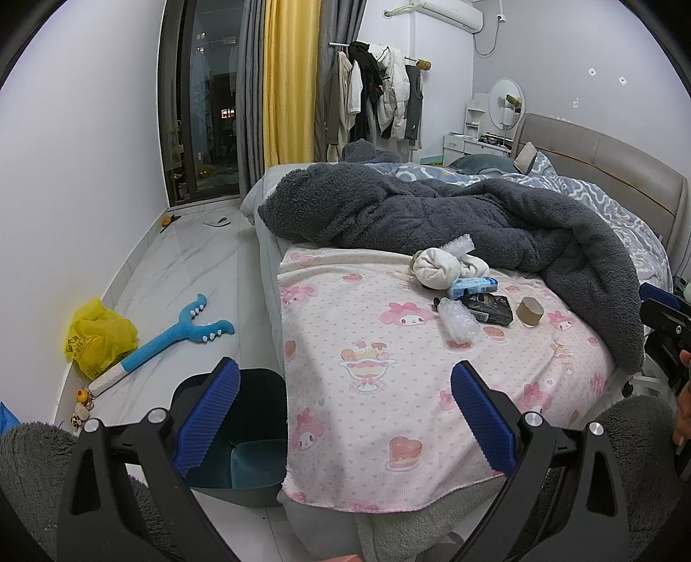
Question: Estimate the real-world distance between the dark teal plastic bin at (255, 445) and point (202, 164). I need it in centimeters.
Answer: 235.8 centimeters

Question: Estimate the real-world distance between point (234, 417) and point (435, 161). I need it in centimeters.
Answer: 269.2 centimeters

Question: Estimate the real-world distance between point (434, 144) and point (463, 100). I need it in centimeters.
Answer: 64.9 centimeters

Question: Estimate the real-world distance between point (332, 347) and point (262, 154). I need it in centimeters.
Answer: 190.4 centimeters

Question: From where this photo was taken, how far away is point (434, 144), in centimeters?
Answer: 226.2 centimeters

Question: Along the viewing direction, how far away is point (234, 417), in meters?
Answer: 0.513 meters

